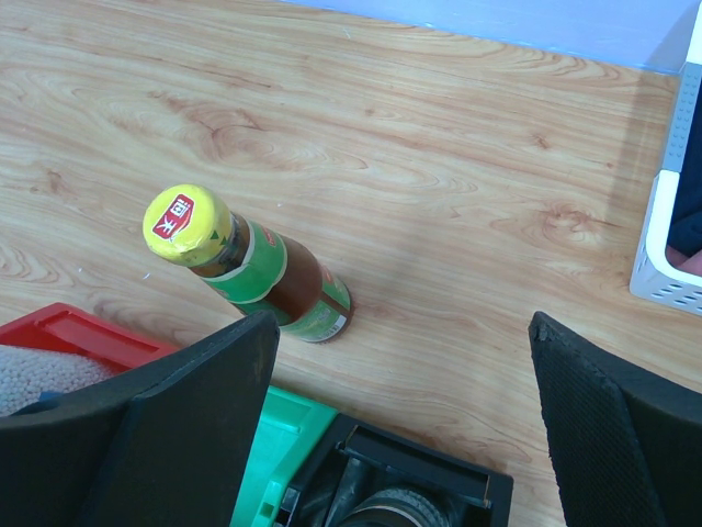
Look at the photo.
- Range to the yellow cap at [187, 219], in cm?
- 18.5 centimetres
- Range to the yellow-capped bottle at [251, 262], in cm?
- 21.7 centimetres
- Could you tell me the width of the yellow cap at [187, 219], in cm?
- 3.4 centimetres
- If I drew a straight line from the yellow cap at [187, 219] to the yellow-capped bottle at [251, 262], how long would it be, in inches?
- 1.5 inches
